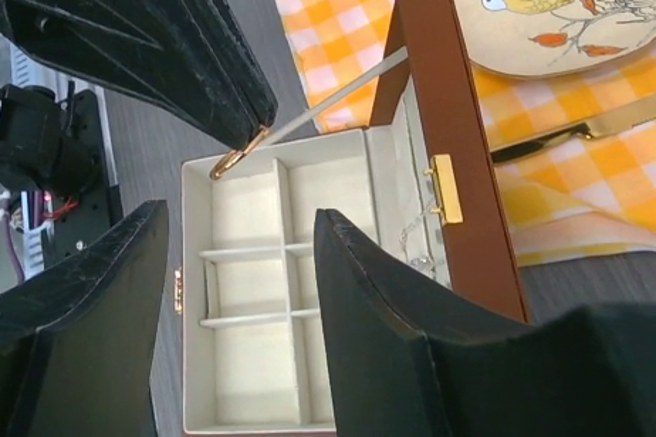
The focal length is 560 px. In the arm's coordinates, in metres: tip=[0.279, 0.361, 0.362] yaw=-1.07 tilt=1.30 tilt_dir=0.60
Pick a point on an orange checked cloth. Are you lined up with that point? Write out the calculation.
Orange checked cloth: pixel (621, 193)
Where the gripper would land, going straight down: (391, 333)
Offset right in the image ≈ 0.179 m
Offset up in the image ≈ 0.094 m
Image right, in the arm's axes = (cos(yaw), sin(yaw)) = (cos(-1.07), sin(-1.07)) = (0.480, -0.877)
Image up, in the arm's axes = (-sin(yaw), cos(yaw)) = (0.877, 0.480)
Move = offset right * image right + offset up * image up = 0.179 * (0.480, -0.877) + 0.094 * (0.877, 0.480) = (0.168, -0.112) m
Goal = tip + move = (0.279, 0.361) + (0.168, -0.112) = (0.447, 0.249) m
Length of the move = sqrt(0.168^2 + (-0.112)^2) = 0.202 m
Lined up (within 0.02 m)? 0.202 >= 0.02, so no
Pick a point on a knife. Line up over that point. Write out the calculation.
Knife: pixel (649, 108)
Where the gripper would land, going straight down: (391, 333)
Offset right in the image ≈ 0.214 m
Offset up in the image ≈ 0.160 m
Image right, in the arm's axes = (cos(yaw), sin(yaw)) = (cos(-1.07), sin(-1.07)) = (0.480, -0.877)
Image up, in the arm's axes = (-sin(yaw), cos(yaw)) = (0.877, 0.480)
Move = offset right * image right + offset up * image up = 0.214 * (0.480, -0.877) + 0.160 * (0.877, 0.480) = (0.243, -0.111) m
Goal = tip + move = (0.279, 0.361) + (0.243, -0.111) = (0.522, 0.250) m
Length of the move = sqrt(0.243^2 + (-0.111)^2) = 0.267 m
Lined up before the move (within 0.02 m)? 0.267 >= 0.02, so no
